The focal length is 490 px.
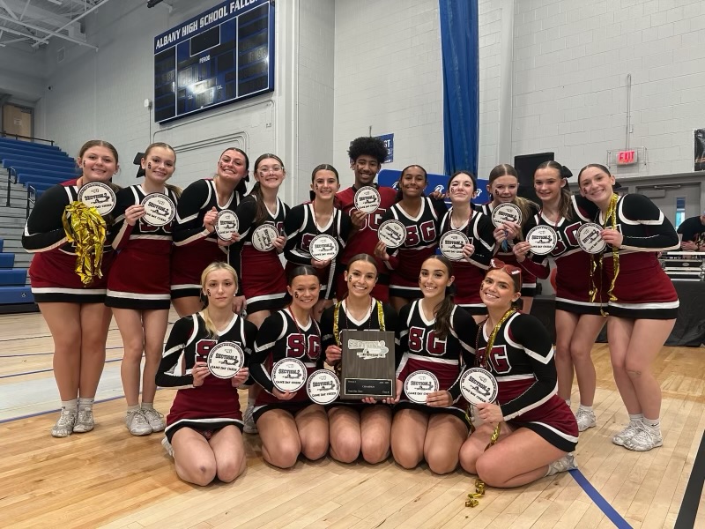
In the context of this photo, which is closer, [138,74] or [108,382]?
[108,382]

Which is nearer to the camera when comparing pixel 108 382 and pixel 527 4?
pixel 108 382

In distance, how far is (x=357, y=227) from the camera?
3154mm

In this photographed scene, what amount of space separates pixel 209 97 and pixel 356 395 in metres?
8.08

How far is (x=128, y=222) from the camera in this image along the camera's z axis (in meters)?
2.65

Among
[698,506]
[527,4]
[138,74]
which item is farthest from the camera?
[138,74]

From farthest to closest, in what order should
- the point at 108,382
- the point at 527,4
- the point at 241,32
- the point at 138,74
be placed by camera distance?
the point at 138,74, the point at 241,32, the point at 527,4, the point at 108,382

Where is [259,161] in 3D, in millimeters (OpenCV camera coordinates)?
(-567, -626, 2963)

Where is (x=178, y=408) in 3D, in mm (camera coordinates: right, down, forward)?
(-866, 717, 2416)

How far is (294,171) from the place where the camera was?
8367mm

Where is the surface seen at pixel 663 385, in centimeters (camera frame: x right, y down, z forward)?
(267, 104, 417)

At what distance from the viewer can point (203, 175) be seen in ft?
31.9

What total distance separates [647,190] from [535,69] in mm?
2238

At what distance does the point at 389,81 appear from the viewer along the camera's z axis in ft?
26.4

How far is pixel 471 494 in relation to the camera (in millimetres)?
2152

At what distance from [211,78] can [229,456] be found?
825 centimetres

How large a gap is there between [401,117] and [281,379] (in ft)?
20.7

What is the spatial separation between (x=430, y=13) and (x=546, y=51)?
1.93m

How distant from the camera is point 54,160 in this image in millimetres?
13547

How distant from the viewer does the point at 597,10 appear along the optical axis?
627cm

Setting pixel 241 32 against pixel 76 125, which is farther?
pixel 76 125

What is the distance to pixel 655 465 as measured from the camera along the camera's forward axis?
8.32 feet

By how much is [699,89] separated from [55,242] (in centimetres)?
671
